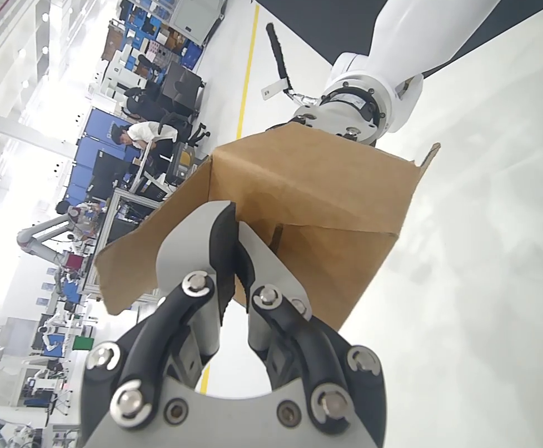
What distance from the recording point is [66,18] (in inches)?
242.32

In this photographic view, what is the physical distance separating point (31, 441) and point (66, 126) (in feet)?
23.36

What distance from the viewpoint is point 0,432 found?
263.2 centimetres

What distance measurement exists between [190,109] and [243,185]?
4.54 m

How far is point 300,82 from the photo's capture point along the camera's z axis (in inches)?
86.11

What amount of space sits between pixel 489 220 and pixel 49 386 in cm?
884.6

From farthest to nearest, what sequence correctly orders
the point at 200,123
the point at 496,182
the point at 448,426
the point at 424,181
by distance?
the point at 200,123 → the point at 424,181 → the point at 496,182 → the point at 448,426

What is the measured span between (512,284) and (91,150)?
7807mm

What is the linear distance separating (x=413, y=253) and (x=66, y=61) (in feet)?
31.25

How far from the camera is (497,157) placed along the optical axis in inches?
16.12

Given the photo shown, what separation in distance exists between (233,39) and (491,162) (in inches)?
183.23

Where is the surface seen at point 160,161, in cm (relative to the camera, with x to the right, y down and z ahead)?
(-135.7, -77.6, 312.8)

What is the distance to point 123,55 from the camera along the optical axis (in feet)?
13.19

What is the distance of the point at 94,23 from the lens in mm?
6559

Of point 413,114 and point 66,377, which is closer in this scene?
point 413,114

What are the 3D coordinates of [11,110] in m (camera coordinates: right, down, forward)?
(-6.779, -3.020, 5.799)

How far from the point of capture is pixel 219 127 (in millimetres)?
3327

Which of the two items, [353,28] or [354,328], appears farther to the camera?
[353,28]

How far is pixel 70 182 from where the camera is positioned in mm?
6052

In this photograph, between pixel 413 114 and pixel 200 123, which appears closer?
pixel 413 114

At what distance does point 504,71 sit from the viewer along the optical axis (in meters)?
0.43

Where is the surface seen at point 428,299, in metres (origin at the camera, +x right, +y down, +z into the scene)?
(0.236, 0.114, 0.426)

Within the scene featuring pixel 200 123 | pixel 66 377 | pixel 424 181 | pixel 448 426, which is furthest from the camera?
pixel 66 377
